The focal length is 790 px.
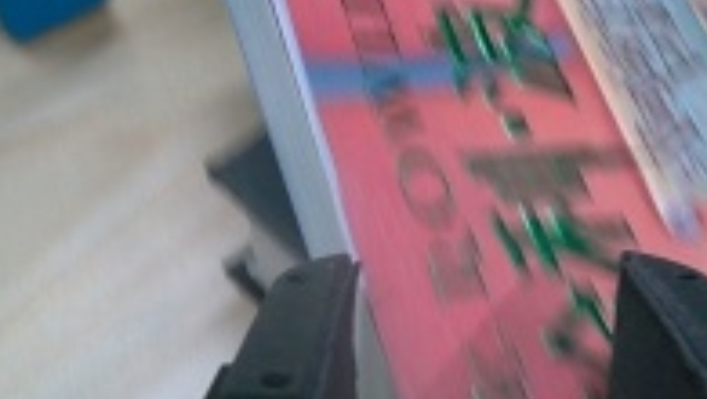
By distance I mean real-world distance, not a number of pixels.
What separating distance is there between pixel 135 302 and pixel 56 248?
0.074 ft

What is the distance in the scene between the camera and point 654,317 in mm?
80

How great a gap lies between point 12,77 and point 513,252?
0.462ft

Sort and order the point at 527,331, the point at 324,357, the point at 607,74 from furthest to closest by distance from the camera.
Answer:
the point at 607,74 → the point at 527,331 → the point at 324,357

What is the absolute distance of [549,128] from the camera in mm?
137

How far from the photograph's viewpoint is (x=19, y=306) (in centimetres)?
16.9

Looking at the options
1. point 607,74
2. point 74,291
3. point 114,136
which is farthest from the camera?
point 114,136

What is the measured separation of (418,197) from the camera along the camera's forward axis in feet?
0.384

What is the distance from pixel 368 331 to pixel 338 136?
29 millimetres

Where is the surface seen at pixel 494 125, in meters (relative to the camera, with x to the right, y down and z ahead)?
(0.025, -0.013, 0.136)

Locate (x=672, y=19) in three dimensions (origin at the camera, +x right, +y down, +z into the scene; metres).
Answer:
(0.064, -0.036, 0.156)

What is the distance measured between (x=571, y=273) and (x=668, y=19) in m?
0.065

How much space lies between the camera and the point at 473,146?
0.133 m

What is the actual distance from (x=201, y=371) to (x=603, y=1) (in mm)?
111

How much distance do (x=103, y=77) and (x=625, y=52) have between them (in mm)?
129

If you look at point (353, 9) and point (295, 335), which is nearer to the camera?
point (295, 335)

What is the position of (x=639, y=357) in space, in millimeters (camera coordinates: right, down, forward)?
(32, 17, 84)

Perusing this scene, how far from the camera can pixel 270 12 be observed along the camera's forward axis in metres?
0.133

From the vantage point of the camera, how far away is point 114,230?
0.600 ft

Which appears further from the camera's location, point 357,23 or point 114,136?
point 114,136

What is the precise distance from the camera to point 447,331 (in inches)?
4.55

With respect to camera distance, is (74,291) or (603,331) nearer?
(603,331)

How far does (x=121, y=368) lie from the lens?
0.540 feet
